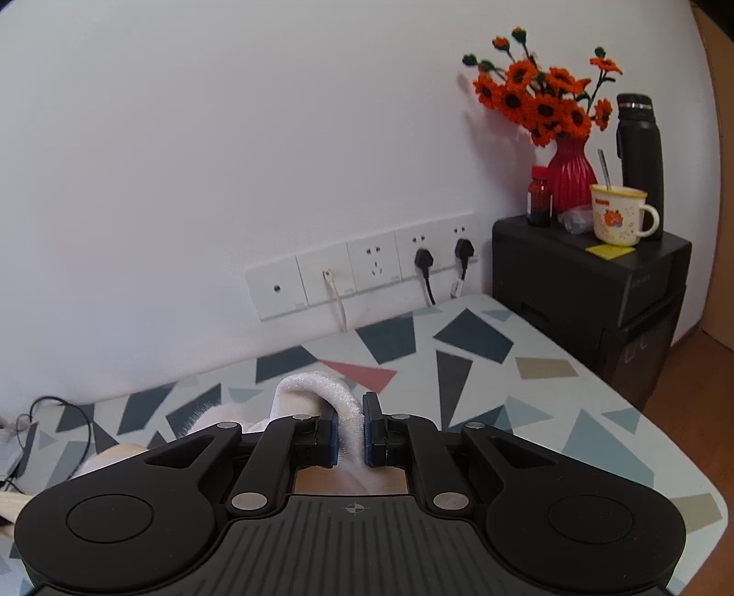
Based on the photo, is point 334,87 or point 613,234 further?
point 334,87

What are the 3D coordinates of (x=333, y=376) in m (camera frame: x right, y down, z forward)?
(-0.024, 0.085, 0.507)

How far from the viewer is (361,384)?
0.480m

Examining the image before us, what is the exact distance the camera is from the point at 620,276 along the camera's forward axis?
0.336 m

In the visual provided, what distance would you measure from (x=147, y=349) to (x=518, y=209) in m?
0.763

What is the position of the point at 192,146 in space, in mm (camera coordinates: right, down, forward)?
(-239, -264, 437)

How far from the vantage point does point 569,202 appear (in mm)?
470

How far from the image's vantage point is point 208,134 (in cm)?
43.5

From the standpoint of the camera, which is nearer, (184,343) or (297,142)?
(297,142)

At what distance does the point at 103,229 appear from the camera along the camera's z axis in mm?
443

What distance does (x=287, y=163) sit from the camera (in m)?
0.486

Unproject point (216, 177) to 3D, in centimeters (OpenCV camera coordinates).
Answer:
(-20.4, -21.7, 46.7)

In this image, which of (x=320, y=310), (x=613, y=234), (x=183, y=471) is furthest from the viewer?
(x=320, y=310)

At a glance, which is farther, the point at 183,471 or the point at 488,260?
the point at 488,260

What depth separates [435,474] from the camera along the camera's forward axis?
65 mm

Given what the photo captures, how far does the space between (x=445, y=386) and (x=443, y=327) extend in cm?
14.7

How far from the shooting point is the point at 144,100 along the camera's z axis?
374mm

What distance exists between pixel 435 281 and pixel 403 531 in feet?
1.997

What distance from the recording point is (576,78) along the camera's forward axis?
0.511m

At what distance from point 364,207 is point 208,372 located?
39.7cm

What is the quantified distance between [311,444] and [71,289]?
2.018 feet

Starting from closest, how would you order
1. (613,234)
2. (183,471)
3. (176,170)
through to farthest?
(183,471) → (613,234) → (176,170)

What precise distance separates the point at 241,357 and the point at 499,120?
2.162 feet
